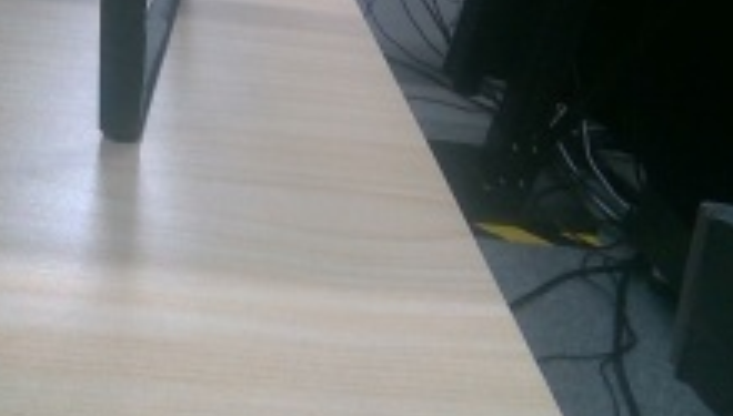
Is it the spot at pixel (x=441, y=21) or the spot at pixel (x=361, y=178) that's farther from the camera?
The spot at pixel (x=441, y=21)
